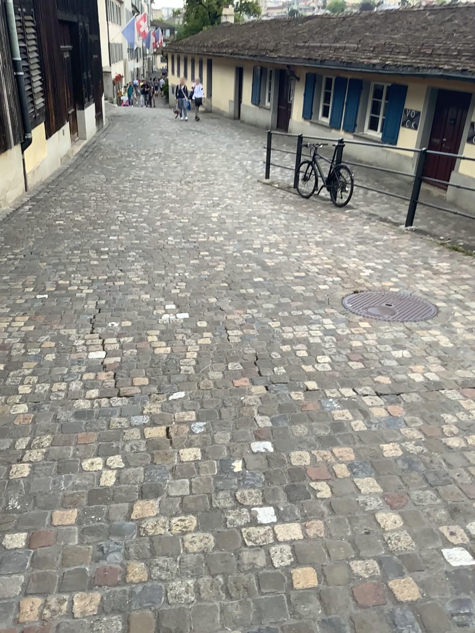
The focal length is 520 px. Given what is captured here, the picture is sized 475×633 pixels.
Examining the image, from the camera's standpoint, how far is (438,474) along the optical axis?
217 centimetres

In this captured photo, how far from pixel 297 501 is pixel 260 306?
215 centimetres

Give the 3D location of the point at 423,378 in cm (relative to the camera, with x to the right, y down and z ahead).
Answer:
(105, 39, 296)

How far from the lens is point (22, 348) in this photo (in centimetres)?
330

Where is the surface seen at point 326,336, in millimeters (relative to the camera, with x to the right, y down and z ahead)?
(608, 180, 3545)

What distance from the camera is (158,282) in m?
4.45

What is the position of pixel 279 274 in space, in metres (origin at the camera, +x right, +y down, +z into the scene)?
(0.38, -0.31, 4.69)

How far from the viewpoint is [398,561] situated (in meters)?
1.76

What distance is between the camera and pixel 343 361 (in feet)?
10.4

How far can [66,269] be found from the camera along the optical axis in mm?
4652

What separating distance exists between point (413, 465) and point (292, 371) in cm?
98

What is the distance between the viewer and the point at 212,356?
3230 millimetres

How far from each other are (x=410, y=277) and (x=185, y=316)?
2.27 metres

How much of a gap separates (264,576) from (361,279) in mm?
3353

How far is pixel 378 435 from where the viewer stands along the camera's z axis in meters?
2.44

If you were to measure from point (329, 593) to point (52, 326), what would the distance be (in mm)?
2652

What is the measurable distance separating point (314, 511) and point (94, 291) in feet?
9.27

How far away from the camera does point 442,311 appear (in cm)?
404
